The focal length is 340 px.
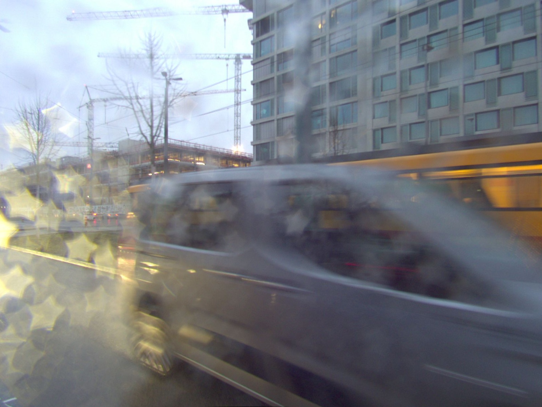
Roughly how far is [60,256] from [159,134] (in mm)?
4648

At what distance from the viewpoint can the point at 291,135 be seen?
4748cm

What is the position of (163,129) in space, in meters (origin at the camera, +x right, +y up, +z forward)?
(-3.06, 2.05, 9.42)

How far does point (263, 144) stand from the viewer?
5068cm

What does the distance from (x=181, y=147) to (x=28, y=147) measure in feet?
209

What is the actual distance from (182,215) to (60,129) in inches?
647

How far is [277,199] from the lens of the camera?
6.84 feet

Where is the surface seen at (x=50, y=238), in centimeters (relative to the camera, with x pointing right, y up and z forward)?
(-1160, -179, 1711)

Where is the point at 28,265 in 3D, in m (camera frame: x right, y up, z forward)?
(-6.63, -1.65, 8.86)

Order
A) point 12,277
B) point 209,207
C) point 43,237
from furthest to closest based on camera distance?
1. point 43,237
2. point 12,277
3. point 209,207

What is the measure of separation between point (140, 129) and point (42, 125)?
10565 millimetres

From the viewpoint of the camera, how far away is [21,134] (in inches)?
619

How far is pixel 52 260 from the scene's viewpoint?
9.94m

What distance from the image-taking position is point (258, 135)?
51.3 metres

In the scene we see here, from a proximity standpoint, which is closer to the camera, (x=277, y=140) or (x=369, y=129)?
(x=369, y=129)

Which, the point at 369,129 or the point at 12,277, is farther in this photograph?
the point at 369,129

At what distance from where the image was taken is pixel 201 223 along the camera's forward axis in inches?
104

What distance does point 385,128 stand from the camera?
124 feet

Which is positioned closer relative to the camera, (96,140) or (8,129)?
(8,129)

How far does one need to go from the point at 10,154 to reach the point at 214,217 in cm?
1750

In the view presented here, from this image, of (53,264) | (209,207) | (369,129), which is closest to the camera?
(209,207)

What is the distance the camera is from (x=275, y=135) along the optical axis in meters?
49.1

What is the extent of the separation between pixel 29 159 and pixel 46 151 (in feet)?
3.60
